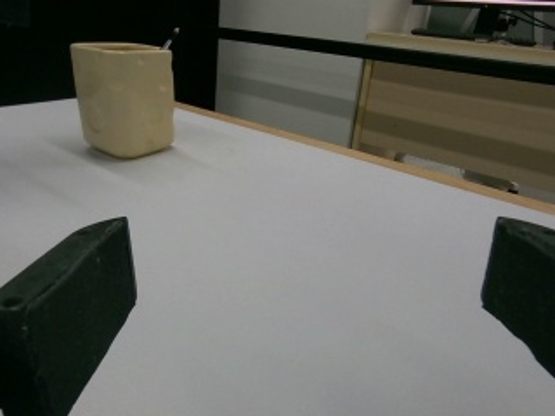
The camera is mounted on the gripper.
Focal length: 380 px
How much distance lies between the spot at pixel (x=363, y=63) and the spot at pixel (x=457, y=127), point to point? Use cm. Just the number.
43.1
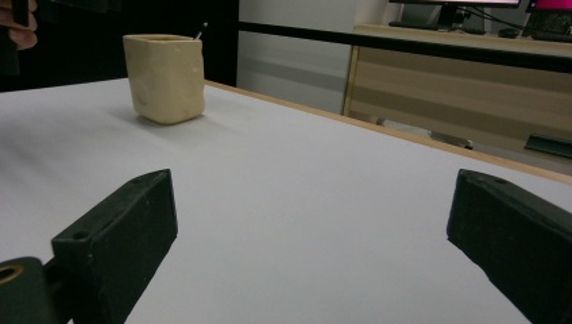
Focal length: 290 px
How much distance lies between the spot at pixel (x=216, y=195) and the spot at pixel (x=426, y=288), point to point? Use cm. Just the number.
18.0
